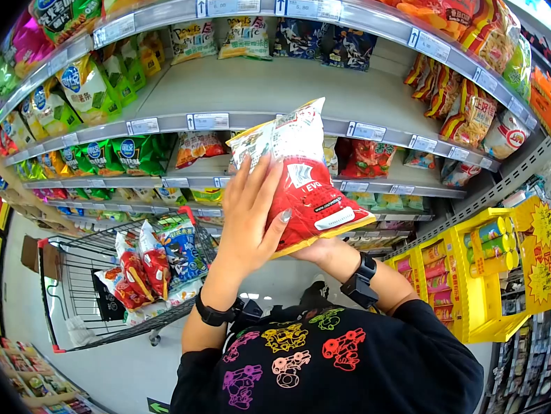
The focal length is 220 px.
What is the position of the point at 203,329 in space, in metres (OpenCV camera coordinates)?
(-0.114, 0.189, 0.284)

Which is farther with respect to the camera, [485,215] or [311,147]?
[485,215]

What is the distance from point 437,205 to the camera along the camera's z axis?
3.133 ft

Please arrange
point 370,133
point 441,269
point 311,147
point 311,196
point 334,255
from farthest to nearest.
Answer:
point 441,269 > point 370,133 > point 334,255 > point 311,147 > point 311,196

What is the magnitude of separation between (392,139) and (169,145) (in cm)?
70.8

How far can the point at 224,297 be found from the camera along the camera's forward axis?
0.919 feet

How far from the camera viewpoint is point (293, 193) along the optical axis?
24.9 centimetres

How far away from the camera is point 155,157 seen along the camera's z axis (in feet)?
1.898

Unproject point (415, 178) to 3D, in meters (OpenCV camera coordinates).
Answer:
(0.522, -0.108, 0.679)

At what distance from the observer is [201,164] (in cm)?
65.3

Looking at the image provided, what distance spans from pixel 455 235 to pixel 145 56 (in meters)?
1.239

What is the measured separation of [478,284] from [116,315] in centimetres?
157.9

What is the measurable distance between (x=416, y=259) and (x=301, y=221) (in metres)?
0.865

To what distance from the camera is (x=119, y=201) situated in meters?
0.824

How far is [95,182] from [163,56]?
0.544 m

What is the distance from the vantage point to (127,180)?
0.635 metres

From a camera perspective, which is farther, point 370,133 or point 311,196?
point 370,133

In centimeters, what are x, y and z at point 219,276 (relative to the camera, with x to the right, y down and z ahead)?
(-7.4, 9.1, 26.8)

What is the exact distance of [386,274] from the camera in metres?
0.324

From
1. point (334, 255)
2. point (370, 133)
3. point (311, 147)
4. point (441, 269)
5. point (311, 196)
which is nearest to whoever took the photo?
point (311, 196)

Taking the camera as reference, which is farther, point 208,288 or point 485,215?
point 485,215

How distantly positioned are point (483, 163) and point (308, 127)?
0.685 metres

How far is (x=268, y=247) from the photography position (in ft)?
0.850
